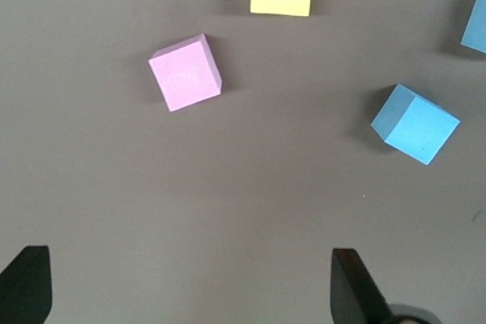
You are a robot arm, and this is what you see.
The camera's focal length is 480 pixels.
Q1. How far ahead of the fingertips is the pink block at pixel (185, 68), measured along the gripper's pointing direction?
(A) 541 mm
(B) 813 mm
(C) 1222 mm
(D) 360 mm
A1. (D)

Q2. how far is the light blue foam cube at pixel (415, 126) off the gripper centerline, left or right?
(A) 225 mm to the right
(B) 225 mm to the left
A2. (A)

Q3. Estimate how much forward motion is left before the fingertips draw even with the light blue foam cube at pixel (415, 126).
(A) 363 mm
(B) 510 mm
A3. (A)

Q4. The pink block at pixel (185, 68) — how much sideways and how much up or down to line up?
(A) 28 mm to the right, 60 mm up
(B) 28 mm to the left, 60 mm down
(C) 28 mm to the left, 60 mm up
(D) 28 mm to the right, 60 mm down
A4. (C)

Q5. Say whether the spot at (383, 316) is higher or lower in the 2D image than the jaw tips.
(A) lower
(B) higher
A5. (A)

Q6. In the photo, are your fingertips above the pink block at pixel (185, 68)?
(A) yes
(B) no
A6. (B)

